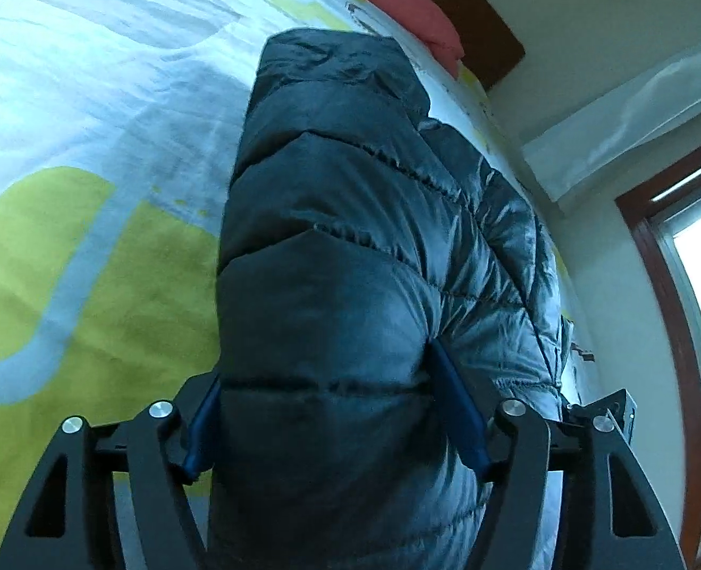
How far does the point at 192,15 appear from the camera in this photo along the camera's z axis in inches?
7.72

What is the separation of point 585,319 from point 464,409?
924 mm

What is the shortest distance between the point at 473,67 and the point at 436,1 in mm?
400

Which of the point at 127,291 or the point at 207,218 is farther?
the point at 207,218

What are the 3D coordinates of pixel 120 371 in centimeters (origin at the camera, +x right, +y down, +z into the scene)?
(-8.4, 3.3, 9.6)

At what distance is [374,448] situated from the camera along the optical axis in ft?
0.28

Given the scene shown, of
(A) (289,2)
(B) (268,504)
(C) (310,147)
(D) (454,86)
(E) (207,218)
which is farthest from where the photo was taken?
(D) (454,86)

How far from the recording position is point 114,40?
13.1 cm

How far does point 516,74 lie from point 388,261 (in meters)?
1.83

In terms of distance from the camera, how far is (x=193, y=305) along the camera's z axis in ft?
0.41

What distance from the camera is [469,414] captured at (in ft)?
0.26

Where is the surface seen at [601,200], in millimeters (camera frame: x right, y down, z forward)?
(808, -252, 799)

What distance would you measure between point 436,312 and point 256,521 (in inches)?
3.64

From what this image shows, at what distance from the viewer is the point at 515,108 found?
1271mm

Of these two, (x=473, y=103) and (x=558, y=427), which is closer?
(x=558, y=427)

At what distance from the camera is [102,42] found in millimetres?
124

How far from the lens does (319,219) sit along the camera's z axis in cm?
9.5

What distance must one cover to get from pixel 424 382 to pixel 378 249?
46 mm

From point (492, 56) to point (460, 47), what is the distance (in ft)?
1.62

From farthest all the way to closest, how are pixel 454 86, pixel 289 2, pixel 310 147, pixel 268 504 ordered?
pixel 454 86 → pixel 289 2 → pixel 310 147 → pixel 268 504

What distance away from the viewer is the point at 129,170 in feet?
0.40

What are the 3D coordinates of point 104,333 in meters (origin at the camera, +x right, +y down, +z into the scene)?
(-0.091, 0.020, 0.096)

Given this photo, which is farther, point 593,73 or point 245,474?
point 593,73
